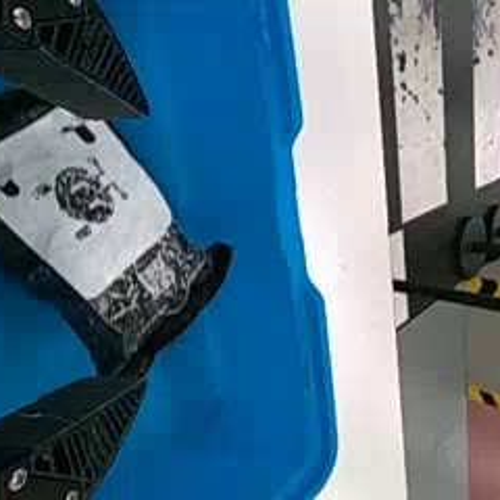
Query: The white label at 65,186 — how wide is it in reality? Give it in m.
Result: The white label at 65,186 measures 0.064 m across.
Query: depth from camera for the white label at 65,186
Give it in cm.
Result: From where the picture was taken, the white label at 65,186 is about 17.5 cm away.
